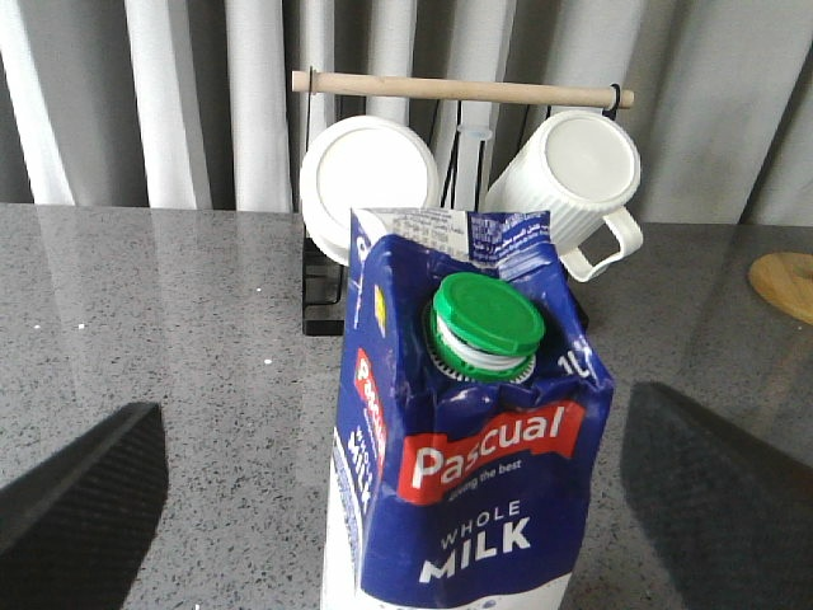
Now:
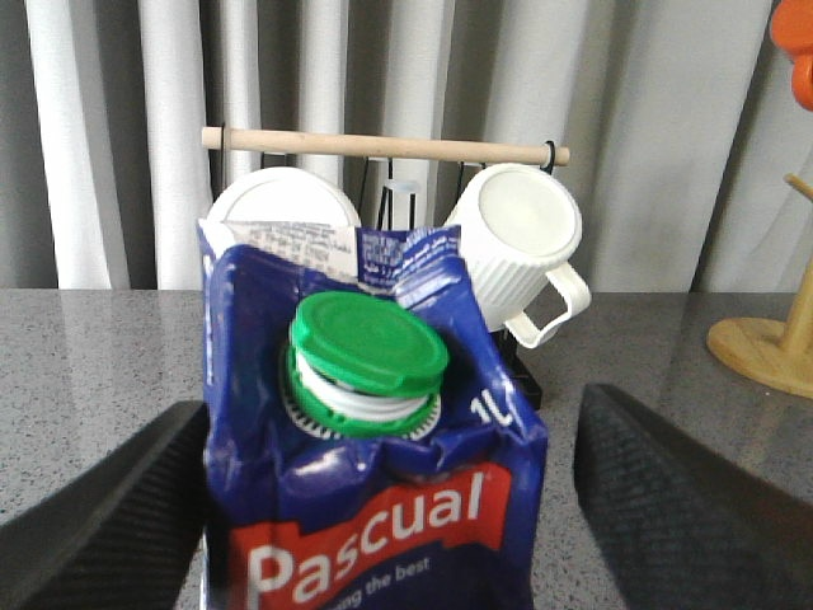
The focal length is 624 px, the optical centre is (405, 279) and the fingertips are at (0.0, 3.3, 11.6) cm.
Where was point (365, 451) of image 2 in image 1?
[489, 390]
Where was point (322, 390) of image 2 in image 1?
[457, 348]
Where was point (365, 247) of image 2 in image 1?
[473, 228]
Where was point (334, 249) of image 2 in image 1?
[451, 231]
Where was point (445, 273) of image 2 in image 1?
[539, 256]
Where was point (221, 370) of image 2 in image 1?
[394, 333]
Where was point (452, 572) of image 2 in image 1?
[536, 470]
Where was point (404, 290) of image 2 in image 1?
[505, 266]
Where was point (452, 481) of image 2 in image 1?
[542, 411]
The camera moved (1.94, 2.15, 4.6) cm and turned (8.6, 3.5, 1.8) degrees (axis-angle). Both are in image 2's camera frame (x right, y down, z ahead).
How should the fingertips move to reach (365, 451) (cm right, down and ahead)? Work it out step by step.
In image 1: (489, 390)
Lens distortion: small
Corrected for the turn = (489, 390) rotated by (-8.6, -3.5, -1.8) degrees = (458, 487)
Parallax in x = 458 - 365 = 93 px
Pixels from centre = 458 - 405 = 53 px
Depth = (focal length * move right - pixels from centre * move ahead) / parallax = (624 * 1.94 - 53 * 4.6) / 93 = (1210.56 - 243.8) / 93 = 966.76 / 93 = 10.4 cm
Right of the camera = (x - centre x) * depth / focal length = (365 - 405) * 10.4 / 624 = -0.7 cm
Down from the camera = (y - centre y) * depth / focal length = (451 - 279) * 10.4 / 624 = 2.9 cm
From the fingertips = (right, down, depth) - fingertips = (-0.7, 2.9, 10.4) - (0.0, 3.3, 11.6) = (-0.7, -0.4, -1.2) cm
Is that point where the fingertips would close? yes
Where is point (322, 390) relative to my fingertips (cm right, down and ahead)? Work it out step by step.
In image 1: (457, 348)
Lens distortion: small
Corrected for the turn = (457, 348) rotated by (-8.6, -3.5, -1.8) degrees = (423, 444)
Parallax in x = 423 - 322 = 101 px
Pixels from centre = 423 - 405 = 18 px
Depth = (focal length * move right - pixels from centre * move ahead) / parallax = (624 * 1.94 - 18 * 4.6) / 101 = (1210.56 - 82.8) / 101 = 1127.76 / 101 = 11.2 cm
Right of the camera = (x - centre x) * depth / focal length = (322 - 405) * 11.2 / 624 = -1.5 cm
Down from the camera = (y - centre y) * depth / focal length = (390 - 279) * 11.2 / 624 = 2.0 cm
From the fingertips = (right, down, depth) - fingertips = (-1.5, 2.0, 11.2) - (0.0, 3.3, 11.6) = (-1.5, -1.3, -0.4) cm
Is that point where the fingertips would close? maybe
